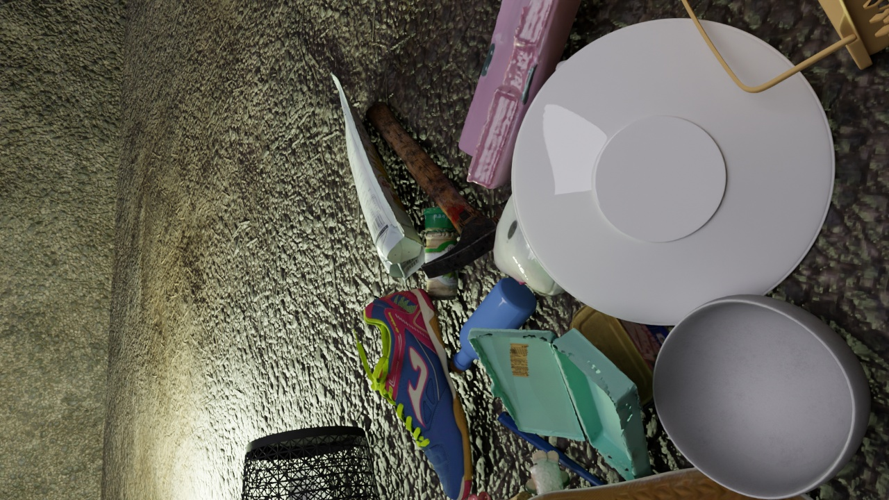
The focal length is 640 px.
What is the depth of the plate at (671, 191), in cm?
46.8
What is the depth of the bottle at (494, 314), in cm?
68.3
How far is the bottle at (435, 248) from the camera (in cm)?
75.2
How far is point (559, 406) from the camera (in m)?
0.49
